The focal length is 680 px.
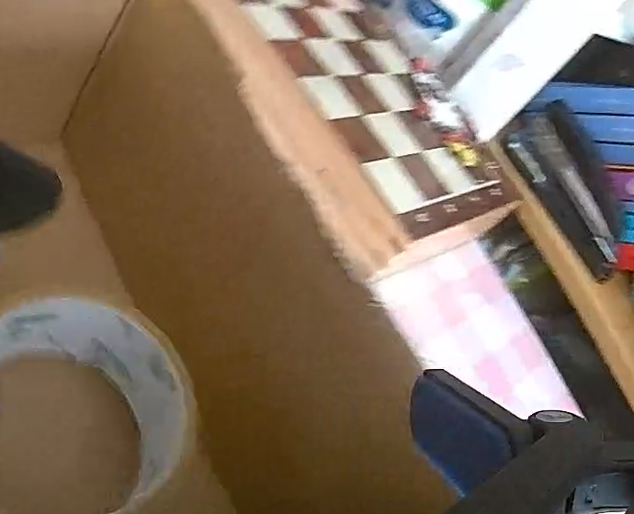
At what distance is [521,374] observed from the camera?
41.6 centimetres

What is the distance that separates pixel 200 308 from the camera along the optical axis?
241 millimetres

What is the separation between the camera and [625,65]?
0.47 metres

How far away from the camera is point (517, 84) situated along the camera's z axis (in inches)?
17.19

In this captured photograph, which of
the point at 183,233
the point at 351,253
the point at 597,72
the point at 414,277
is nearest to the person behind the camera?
the point at 351,253

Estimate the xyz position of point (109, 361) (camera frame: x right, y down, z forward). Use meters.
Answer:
(-0.073, 0.038, 0.237)

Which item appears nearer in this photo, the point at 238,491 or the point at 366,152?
the point at 238,491

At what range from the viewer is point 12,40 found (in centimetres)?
22.9

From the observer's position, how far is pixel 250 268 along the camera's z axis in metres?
0.22

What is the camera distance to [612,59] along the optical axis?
46.9 cm

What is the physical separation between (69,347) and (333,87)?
21.9 cm

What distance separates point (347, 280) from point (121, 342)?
0.08 metres

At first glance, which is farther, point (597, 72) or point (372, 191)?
point (597, 72)

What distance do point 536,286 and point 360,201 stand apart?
22.1cm

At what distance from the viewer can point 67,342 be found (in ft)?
0.76

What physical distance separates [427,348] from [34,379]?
0.22 m

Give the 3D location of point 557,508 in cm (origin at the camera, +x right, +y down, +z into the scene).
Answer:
(2.9, 2.9, 7.3)

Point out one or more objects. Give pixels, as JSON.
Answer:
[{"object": "yellowish clear-tape roll", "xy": [63, 417]}]
